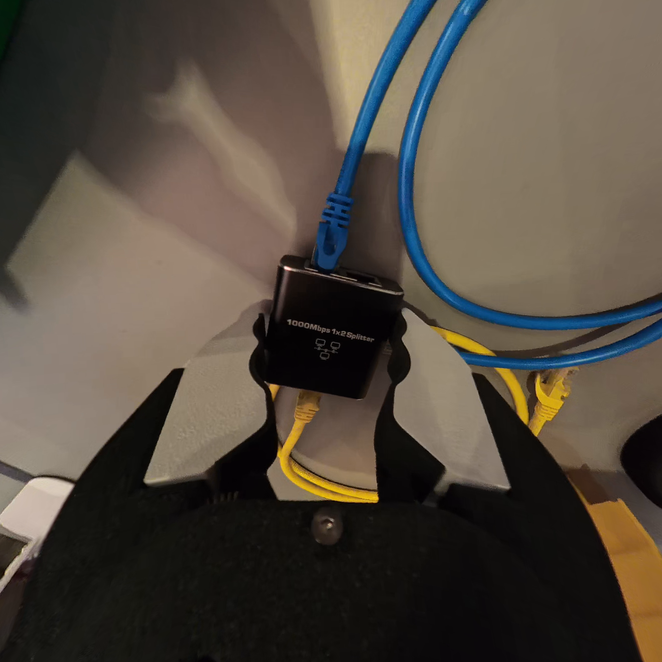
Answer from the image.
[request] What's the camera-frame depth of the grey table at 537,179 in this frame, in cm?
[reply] The camera is 10.9 cm from the grey table at 537,179.
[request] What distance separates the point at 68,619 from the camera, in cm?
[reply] It's about 4.1 cm away.
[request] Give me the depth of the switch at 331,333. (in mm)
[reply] It's 118 mm away.
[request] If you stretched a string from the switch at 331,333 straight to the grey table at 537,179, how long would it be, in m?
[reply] It's about 0.101 m.
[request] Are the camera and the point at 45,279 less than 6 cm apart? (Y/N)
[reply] N
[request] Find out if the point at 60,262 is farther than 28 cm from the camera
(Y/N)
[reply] N
